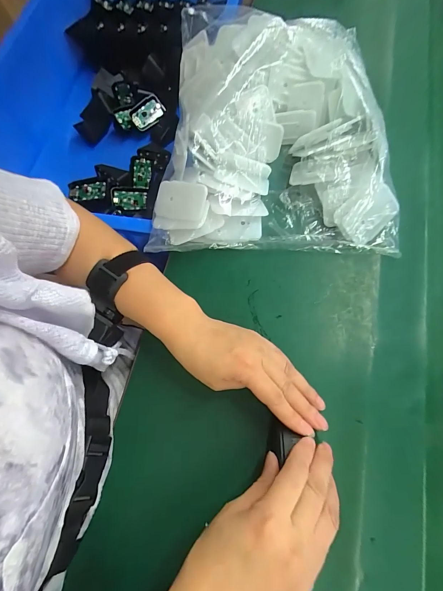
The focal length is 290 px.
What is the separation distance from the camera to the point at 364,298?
31.1 cm

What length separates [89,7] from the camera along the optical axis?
0.571 m

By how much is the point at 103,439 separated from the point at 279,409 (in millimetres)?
179

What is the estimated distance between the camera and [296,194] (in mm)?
356

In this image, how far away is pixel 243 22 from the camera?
0.345m

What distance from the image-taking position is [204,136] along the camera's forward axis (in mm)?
329

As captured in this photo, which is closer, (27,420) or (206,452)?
(27,420)

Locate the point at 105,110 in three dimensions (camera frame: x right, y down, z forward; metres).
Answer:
(-0.230, -0.368, 0.565)

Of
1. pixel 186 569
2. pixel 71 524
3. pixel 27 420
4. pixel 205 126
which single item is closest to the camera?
pixel 27 420

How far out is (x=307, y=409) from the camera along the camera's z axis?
0.263 meters

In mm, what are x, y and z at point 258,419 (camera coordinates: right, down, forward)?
(37, 122, 285)

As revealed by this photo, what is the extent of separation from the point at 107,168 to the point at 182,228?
29.5cm

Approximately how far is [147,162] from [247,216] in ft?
0.951

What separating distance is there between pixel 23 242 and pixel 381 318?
1.128ft

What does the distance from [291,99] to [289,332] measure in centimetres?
28.2

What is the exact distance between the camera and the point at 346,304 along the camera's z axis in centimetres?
31.2

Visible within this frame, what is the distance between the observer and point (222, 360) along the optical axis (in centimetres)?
25.0

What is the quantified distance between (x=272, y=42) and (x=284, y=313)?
0.309 meters

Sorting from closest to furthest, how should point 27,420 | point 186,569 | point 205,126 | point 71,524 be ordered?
point 27,420, point 186,569, point 71,524, point 205,126

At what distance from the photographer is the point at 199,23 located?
37.3 centimetres

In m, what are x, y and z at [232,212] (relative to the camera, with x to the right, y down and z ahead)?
(0.013, -0.094, 0.324)

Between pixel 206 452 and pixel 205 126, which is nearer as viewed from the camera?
pixel 206 452

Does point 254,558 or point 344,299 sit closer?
point 254,558
